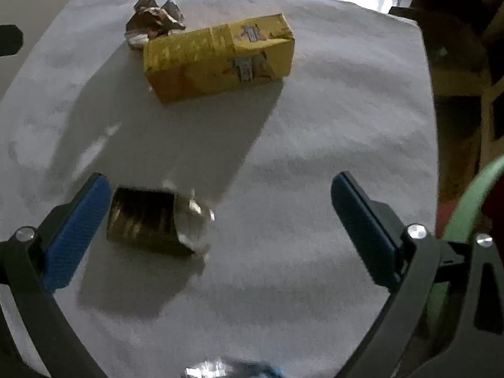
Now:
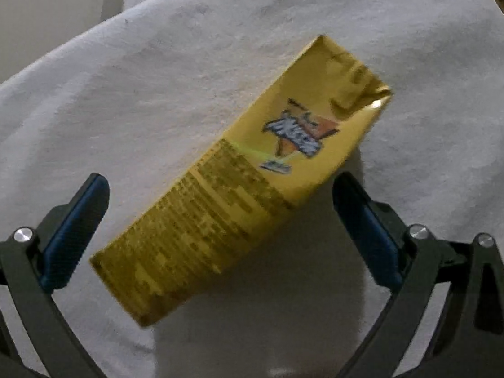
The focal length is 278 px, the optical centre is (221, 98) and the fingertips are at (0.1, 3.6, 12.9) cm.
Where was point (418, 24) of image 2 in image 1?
[352, 57]
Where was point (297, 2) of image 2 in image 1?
[296, 19]
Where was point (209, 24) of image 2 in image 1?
[250, 7]
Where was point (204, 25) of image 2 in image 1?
[247, 7]
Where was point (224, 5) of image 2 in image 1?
[261, 4]
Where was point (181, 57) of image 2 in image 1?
[228, 14]
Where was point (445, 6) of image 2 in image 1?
[378, 58]
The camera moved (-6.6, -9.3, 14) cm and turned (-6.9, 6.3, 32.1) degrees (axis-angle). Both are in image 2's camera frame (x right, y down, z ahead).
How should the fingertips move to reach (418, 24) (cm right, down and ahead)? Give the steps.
In image 1: (352, 57)
Lens distortion: too large to triangulate
Depth by eye ≈ 14.1 cm
Right of the camera ≈ 12.8 cm
Down from the camera ≈ -4.7 cm
From the fingertips = (right, down, depth) - fingertips = (12.8, -4.7, 14.1) - (0.1, 3.6, 12.9) = (12.7, -8.3, 1.2) cm
Between the fingers? no
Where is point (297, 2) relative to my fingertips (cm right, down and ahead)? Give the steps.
In image 1: (296, 19)
Lens distortion: small
With the camera's turn undone = (296, 19) rotated by (6.9, -6.3, -32.1) degrees = (204, -36)
Disparity in x = 204 - 297 = -93 px
Pixels from centre = 204 - 221 = -17 px
Depth = (focal length · move right - pixels from centre · move ahead) / disparity = (278 · (-6.6) - (-17) · 14) / (-93) = (-1834.8 - (-238)) / (-93) = -1596.8 / (-93) = 17.2 cm
Right of the camera ≈ 5.0 cm
Down from the camera ≈ -6.3 cm
From the fingertips = (right, down, depth) - fingertips = (5.0, -6.3, 17.2) - (0.1, 3.6, 12.9) = (4.9, -9.9, 4.3) cm
Between the fingers? no
